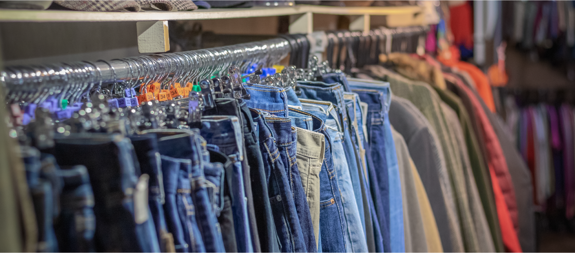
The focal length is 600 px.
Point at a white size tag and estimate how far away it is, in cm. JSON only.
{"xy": [141, 199], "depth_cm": 127.6}
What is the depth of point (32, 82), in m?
1.39
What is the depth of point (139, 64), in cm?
159.1
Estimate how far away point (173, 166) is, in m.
1.36
